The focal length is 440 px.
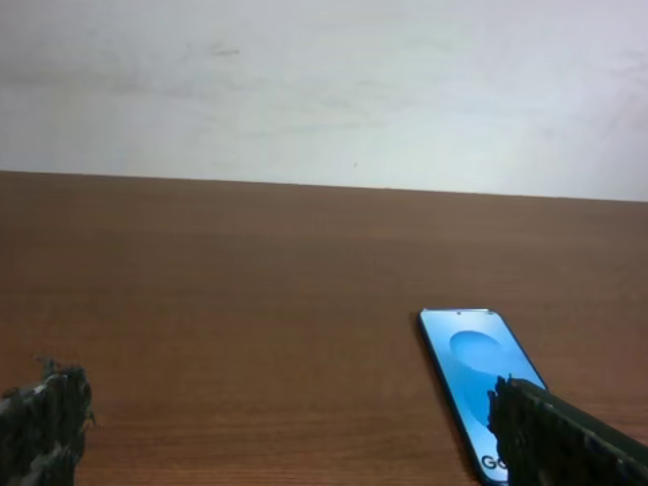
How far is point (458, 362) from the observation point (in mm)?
344

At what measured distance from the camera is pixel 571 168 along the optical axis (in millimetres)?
665

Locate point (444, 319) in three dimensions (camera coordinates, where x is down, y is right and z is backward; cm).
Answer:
(6.6, 10.4, -38.7)

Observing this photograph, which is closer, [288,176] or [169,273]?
[169,273]

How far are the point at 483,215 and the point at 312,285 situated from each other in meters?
0.303

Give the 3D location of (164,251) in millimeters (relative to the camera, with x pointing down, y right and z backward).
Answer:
(9, -167, -447)

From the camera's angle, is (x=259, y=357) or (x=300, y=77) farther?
(x=300, y=77)

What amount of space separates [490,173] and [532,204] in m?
0.077

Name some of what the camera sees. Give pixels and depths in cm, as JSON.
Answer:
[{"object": "pale wall", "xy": [299, 81], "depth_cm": 56.2}]

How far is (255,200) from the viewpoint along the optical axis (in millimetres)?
575

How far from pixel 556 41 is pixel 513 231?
0.814 feet

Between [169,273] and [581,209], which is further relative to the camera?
[581,209]

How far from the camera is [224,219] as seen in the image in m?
0.522

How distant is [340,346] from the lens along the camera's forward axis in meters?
0.357

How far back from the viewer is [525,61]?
0.579m

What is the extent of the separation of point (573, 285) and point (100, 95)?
600 millimetres

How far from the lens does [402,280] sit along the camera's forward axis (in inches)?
17.70

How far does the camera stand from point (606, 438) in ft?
0.236
